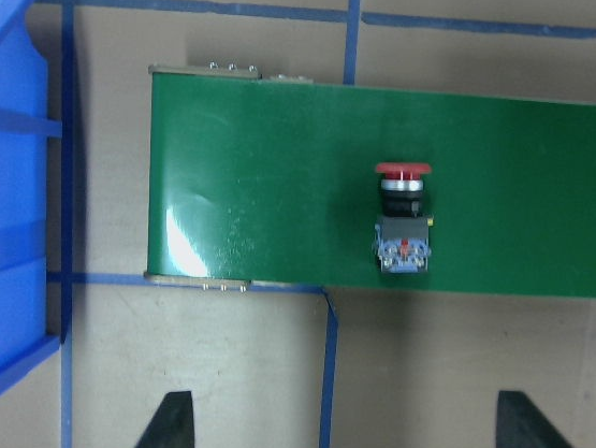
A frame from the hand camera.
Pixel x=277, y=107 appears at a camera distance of 36 cm.
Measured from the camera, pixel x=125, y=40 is 43 cm away.
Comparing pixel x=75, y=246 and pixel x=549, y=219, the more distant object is pixel x=75, y=246.
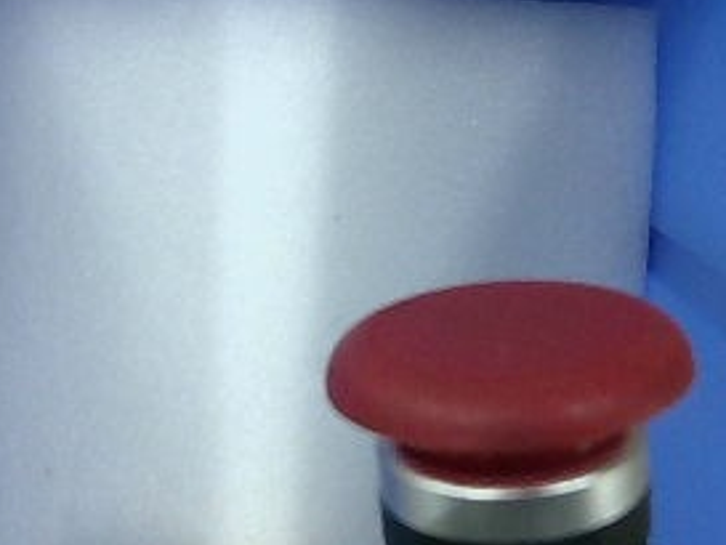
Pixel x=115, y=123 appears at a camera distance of 28 cm.
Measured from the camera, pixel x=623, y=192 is 29 cm away.
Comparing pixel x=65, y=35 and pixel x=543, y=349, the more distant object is pixel x=65, y=35.
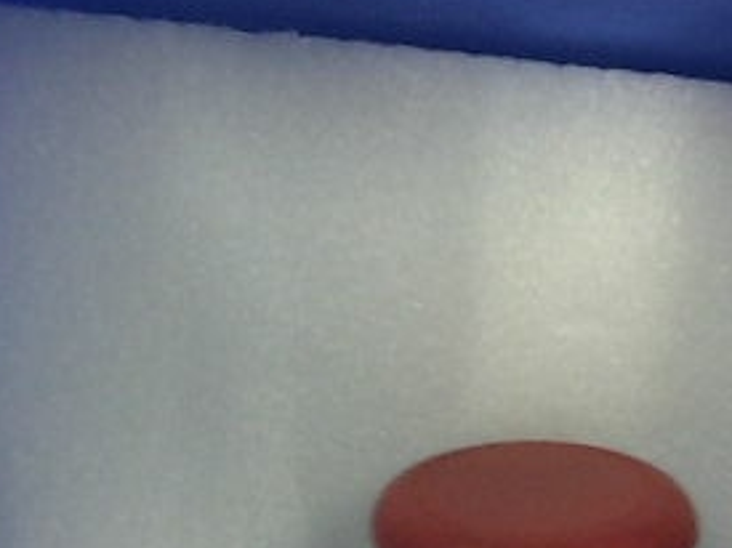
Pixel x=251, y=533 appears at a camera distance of 17 cm.
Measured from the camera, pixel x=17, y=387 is 17 cm away.
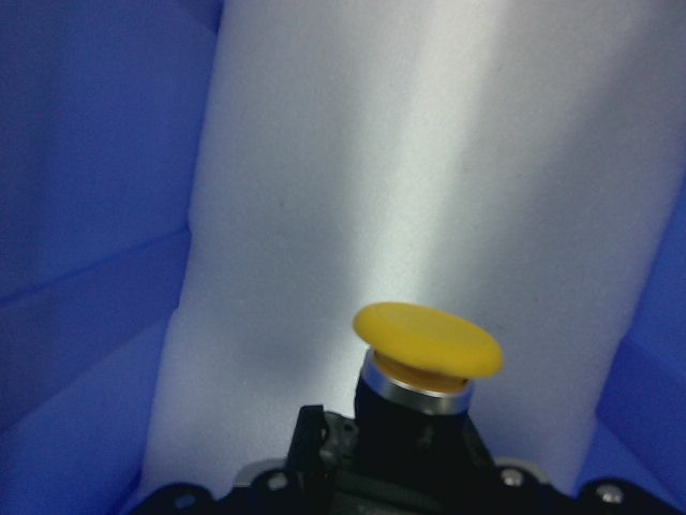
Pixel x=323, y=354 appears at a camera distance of 20 cm.
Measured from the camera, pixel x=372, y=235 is 19 cm away.
